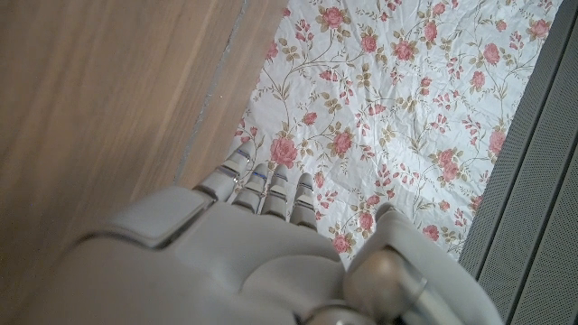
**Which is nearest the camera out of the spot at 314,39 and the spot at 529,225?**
The spot at 314,39.

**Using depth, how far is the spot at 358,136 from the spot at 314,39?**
0.288 meters.

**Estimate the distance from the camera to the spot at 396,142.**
0.621 meters.

